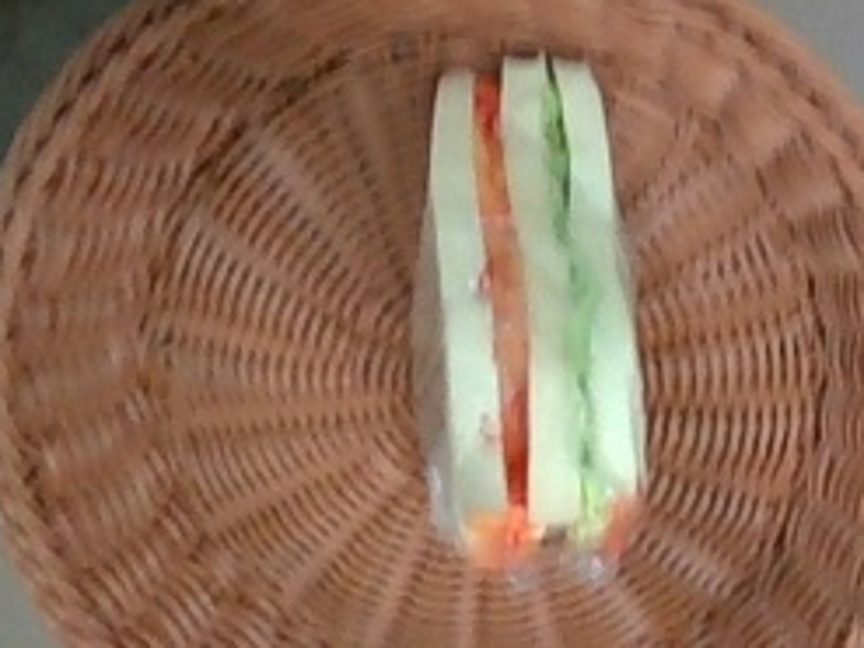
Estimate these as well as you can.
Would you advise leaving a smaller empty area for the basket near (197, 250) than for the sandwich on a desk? no
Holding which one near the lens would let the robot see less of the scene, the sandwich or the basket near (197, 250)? the basket
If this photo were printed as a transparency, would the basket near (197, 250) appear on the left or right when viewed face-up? left
